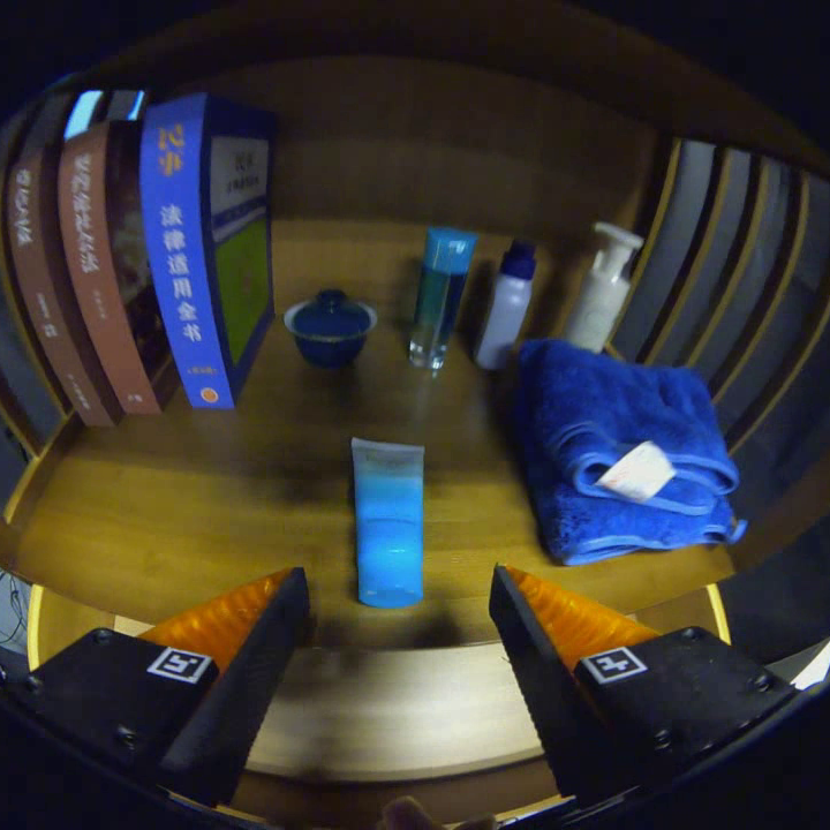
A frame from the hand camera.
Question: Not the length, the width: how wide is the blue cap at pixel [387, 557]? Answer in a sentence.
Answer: A gripper closing on the blue cap at pixel [387, 557] needs an opening of about 1.2 inches.

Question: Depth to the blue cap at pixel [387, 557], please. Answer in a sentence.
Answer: The photo places the blue cap at pixel [387, 557] at a depth of 6.9 inches.

